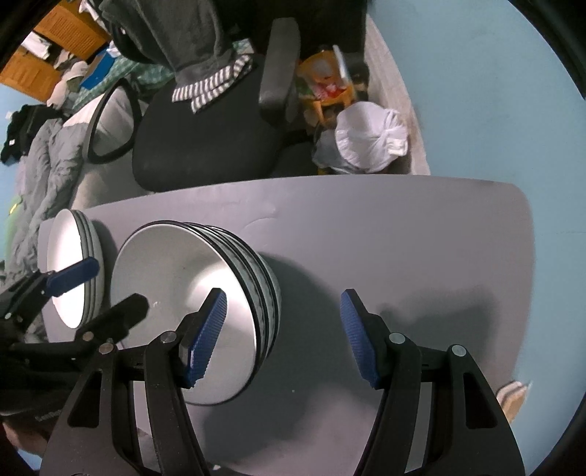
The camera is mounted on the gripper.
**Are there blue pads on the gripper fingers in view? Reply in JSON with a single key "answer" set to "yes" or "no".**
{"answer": "yes"}

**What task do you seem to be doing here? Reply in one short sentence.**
You seem to be handling a stack of round white dishes on a table.

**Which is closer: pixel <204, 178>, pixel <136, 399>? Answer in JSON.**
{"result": "pixel <136, 399>"}

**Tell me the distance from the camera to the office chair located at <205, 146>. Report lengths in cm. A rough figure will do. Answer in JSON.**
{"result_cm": 47}

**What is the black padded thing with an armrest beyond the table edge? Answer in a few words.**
An office chair

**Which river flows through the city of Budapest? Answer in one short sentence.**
The Danube flows through Budapest.

